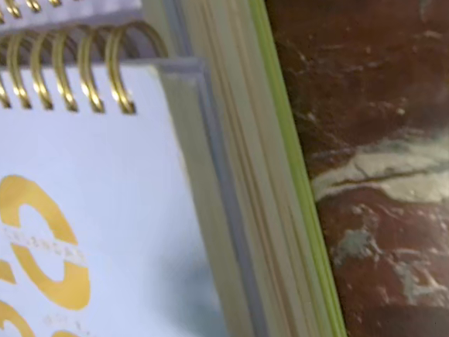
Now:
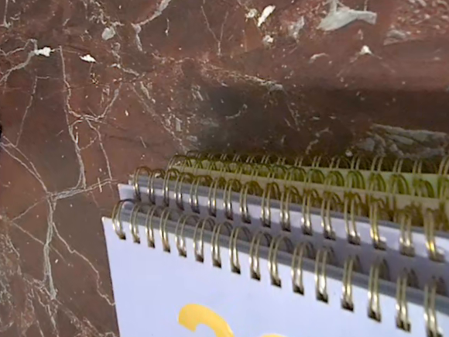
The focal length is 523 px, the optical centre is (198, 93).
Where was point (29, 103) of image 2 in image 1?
out of view
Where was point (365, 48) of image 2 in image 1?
out of view
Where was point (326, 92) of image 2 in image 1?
out of view
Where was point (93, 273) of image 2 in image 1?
out of view
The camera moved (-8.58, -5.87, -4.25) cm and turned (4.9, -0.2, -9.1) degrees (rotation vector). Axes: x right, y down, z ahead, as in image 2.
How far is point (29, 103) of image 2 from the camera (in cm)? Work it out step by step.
In image 1: out of view, so can't triangulate
Estimated depth ≈ 40.1 cm
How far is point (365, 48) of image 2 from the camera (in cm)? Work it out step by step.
In image 1: out of view, so can't triangulate
Estimated depth ≈ 21.4 cm
